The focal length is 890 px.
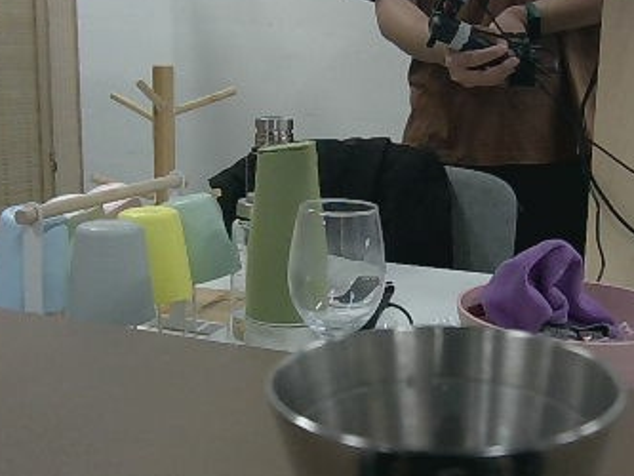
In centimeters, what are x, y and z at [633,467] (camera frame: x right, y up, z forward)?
(16.3, -11.8, 45.1)

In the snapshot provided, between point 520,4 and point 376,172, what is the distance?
40.6cm

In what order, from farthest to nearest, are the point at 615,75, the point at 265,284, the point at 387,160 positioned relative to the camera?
the point at 387,160, the point at 615,75, the point at 265,284

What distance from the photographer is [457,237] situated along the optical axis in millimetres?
1396

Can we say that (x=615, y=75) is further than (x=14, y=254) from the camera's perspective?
Yes

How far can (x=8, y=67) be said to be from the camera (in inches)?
73.52

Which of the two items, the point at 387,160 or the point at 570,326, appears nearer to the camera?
the point at 570,326

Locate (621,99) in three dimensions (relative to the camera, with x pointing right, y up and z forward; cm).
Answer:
(37.3, 16.9, 106.3)

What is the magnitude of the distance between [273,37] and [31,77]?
86.3 cm

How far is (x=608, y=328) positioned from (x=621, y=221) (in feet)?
1.121

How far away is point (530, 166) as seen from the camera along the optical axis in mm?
1523

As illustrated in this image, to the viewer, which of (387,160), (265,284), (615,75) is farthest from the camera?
(387,160)

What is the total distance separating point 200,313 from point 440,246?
0.485 metres

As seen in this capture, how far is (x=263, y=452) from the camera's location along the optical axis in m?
0.471

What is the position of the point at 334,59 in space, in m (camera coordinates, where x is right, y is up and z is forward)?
(0.050, 0.515, 2.549)

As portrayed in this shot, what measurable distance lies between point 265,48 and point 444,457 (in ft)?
8.211

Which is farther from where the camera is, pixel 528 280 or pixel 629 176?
pixel 629 176

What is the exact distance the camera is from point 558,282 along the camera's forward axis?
0.771 metres

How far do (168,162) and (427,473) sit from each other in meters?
0.883

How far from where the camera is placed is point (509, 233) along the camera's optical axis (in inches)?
53.75

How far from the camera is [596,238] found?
42.94 inches

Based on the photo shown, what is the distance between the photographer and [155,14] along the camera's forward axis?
2697 mm

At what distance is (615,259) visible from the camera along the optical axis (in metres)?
1.084
